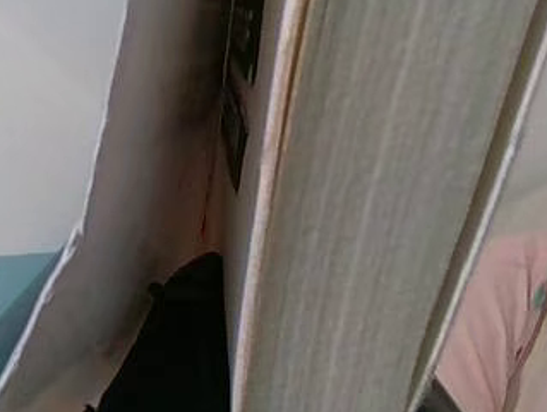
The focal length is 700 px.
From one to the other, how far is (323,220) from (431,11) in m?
0.018

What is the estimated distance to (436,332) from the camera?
63mm

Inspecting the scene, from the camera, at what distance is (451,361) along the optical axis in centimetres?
73.2

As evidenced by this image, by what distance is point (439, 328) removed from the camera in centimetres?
6.3

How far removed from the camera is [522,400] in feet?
2.520

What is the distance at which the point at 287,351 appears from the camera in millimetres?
60

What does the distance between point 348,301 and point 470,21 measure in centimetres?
2.4

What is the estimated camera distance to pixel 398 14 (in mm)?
55

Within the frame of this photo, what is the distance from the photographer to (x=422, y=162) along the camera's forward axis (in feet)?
0.194

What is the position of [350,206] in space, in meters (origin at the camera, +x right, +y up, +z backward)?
(0.006, 0.000, -0.059)

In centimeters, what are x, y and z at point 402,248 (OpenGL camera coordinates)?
(1.1, -0.3, -6.0)

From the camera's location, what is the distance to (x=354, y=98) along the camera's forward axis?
0.057 meters

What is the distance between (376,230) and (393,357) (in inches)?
0.44

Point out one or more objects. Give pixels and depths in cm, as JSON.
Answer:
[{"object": "page block", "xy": [400, 167], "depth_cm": 5.9}]
